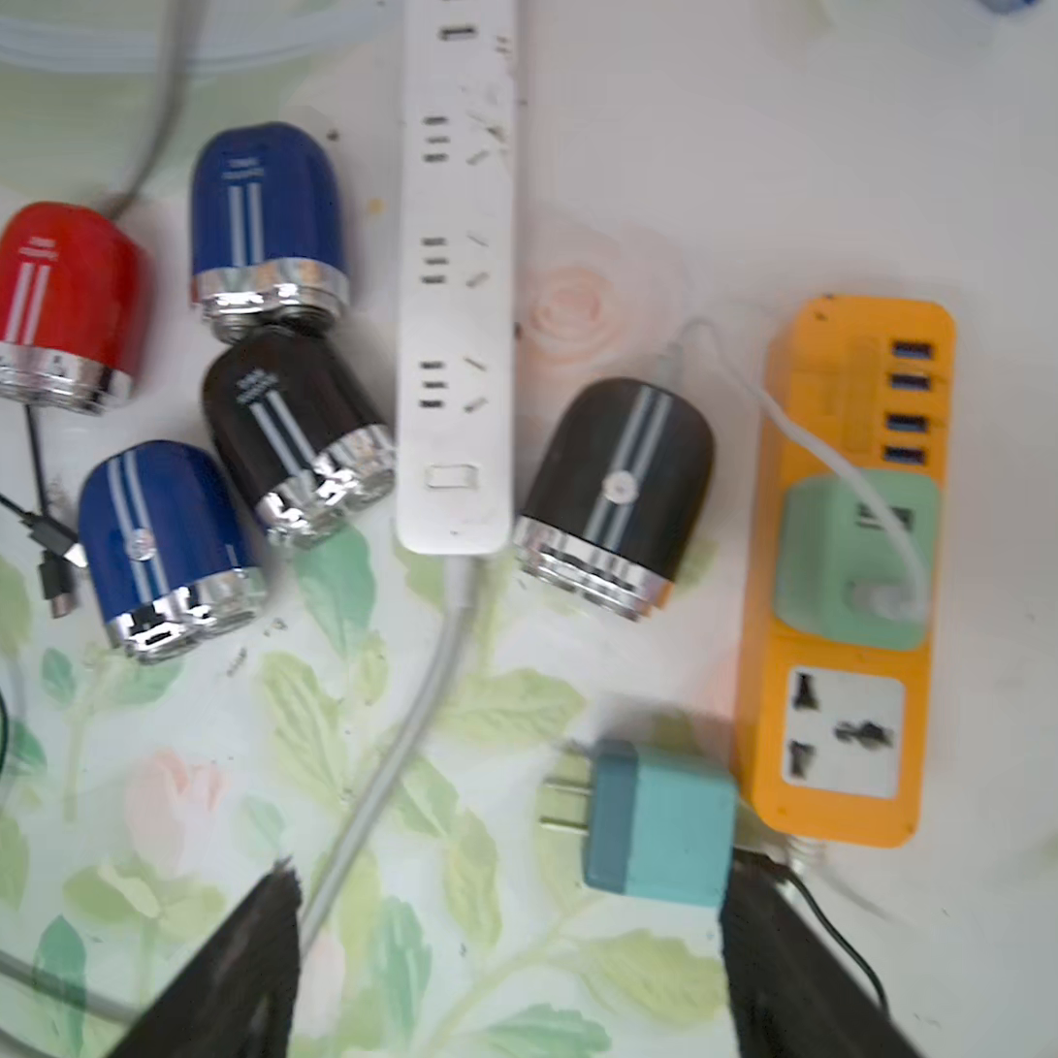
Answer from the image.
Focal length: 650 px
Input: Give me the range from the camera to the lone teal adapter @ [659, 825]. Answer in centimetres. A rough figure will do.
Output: Roughly 21 centimetres.
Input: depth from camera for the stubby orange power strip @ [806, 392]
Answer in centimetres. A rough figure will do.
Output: I'd estimate 21 centimetres.
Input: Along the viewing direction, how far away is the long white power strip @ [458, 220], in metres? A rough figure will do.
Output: About 0.23 metres from the camera.
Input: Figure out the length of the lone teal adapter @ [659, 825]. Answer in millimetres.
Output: It's about 68 millimetres long.
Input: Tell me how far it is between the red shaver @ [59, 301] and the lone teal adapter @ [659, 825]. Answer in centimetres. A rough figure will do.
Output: Estimated: 27 centimetres.
